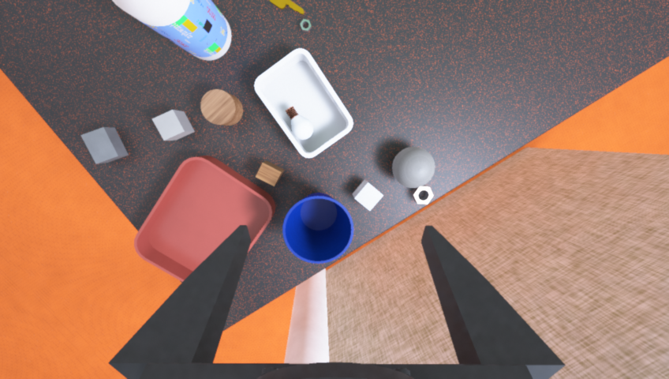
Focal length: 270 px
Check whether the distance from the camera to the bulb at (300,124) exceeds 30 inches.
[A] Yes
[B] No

B

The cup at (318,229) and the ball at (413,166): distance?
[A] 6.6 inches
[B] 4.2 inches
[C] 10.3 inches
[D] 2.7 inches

A

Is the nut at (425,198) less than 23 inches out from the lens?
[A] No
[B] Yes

B

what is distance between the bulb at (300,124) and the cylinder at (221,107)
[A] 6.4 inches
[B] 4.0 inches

B

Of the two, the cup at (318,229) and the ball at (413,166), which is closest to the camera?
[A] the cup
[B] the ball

B

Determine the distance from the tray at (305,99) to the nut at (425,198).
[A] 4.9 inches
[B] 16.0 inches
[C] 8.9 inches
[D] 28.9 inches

C

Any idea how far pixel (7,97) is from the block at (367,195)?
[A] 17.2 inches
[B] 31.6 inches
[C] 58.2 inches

C

